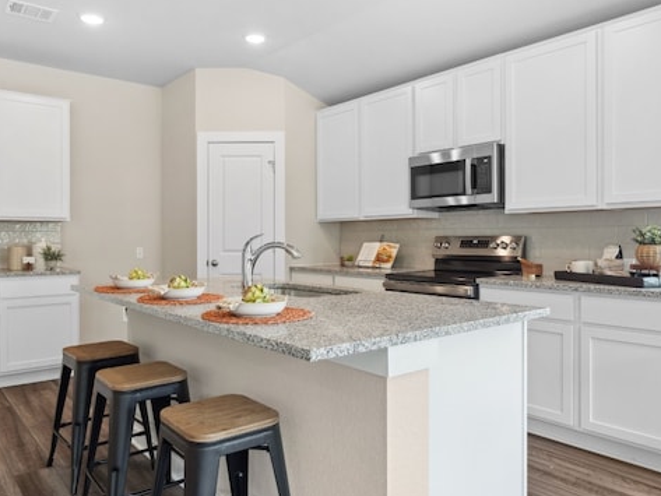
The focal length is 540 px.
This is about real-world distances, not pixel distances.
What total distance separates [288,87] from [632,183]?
3005 mm

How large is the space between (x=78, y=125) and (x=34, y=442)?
117 inches

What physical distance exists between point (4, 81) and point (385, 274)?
3.59 m

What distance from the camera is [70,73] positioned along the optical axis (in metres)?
4.86

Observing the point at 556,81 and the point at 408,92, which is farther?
the point at 408,92

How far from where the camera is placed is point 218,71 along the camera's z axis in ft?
15.9

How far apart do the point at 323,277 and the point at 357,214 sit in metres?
0.64

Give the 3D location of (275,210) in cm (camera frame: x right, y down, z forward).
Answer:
(-50, -34, 491)

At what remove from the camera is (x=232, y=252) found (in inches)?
193

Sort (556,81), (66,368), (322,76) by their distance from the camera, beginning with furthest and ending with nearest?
(322,76) → (556,81) → (66,368)

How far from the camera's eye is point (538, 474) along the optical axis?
8.92ft

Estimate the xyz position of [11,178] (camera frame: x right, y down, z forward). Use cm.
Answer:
(-258, -57, 430)

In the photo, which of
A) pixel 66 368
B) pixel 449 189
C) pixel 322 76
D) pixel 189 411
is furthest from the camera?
pixel 322 76

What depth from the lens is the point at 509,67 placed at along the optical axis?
11.8 feet

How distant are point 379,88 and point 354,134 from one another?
1.53 ft

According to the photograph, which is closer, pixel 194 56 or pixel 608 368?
pixel 608 368

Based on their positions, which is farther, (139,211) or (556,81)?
(139,211)

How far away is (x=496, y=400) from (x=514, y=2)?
99.4 inches

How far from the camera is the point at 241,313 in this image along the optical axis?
70.2 inches

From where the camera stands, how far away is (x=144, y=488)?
8.25 feet

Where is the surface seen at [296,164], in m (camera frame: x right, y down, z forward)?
(-0.31, -0.78, 5.02)

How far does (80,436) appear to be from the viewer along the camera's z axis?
2.46 m

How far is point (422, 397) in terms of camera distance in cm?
162
